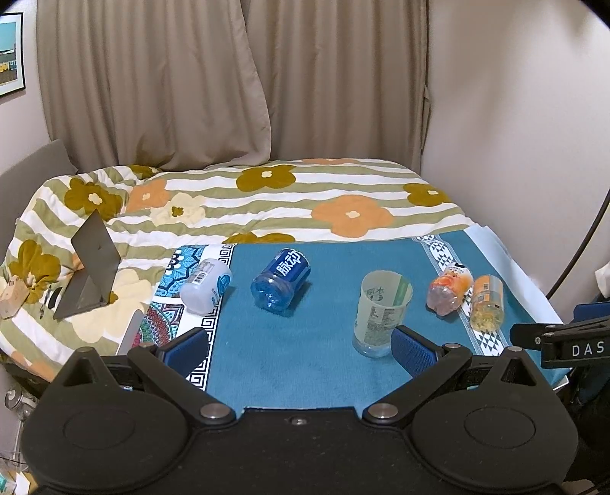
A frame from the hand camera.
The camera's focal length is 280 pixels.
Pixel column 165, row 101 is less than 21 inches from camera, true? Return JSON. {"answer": false}
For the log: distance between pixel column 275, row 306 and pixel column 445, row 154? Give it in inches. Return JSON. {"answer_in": 51.5}
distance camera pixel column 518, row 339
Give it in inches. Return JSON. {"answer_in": 6.1}
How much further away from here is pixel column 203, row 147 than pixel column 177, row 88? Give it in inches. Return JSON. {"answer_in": 9.7}
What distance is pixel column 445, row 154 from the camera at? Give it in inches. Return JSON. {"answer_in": 49.4}
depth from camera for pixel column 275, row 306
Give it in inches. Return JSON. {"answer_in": 16.7}
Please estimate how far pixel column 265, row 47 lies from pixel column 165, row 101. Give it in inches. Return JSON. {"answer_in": 23.6}
